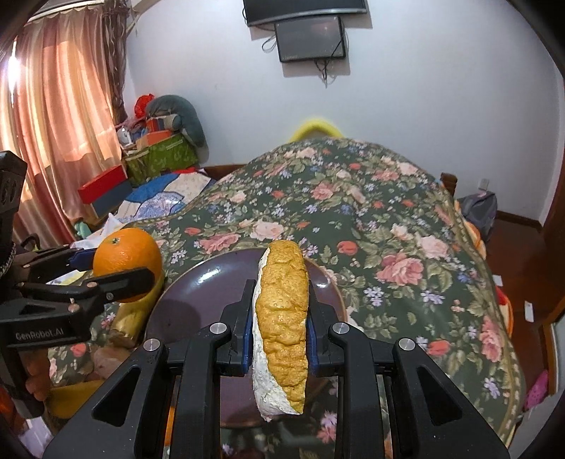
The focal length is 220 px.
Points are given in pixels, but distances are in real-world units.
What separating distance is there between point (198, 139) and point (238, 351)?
1727 millimetres

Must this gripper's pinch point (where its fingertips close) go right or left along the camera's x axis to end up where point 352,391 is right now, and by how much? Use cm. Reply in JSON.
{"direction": "right", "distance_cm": 2.0}

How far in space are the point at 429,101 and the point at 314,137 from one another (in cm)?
80.7

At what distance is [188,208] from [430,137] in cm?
139.2

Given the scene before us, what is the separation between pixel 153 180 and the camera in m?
0.971

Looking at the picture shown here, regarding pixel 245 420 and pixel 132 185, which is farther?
pixel 132 185

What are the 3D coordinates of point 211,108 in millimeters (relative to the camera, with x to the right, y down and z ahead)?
(-481, -947, 1394)

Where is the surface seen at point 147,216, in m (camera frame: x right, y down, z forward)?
(-0.542, -0.074, 0.806)

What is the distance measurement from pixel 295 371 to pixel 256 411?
0.322 feet

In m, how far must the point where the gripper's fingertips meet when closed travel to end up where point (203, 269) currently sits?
0.149

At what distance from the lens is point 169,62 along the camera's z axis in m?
1.200

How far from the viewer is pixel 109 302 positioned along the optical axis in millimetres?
101

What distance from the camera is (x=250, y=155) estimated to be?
5.118 feet

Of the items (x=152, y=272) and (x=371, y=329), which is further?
(x=371, y=329)

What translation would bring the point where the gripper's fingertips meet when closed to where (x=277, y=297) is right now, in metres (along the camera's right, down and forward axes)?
(0.000, -0.012, -0.045)

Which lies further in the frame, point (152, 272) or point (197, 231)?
point (197, 231)

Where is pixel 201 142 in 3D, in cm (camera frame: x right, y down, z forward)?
(-57.5, -71.5, 152.5)

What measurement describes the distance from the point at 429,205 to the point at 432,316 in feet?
0.887

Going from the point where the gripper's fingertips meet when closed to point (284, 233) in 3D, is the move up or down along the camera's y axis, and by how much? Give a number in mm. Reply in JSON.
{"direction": "up", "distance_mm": 38}

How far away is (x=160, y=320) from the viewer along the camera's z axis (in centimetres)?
19.7

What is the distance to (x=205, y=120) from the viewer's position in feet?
4.837

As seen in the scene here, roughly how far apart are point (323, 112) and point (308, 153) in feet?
2.974

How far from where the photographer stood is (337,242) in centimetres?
28.0

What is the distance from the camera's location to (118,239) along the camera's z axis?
133 millimetres

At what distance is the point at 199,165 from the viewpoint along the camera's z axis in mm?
1763

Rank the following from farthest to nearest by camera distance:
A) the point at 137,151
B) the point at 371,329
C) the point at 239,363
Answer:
the point at 137,151
the point at 371,329
the point at 239,363

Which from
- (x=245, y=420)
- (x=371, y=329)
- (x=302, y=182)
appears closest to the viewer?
(x=245, y=420)
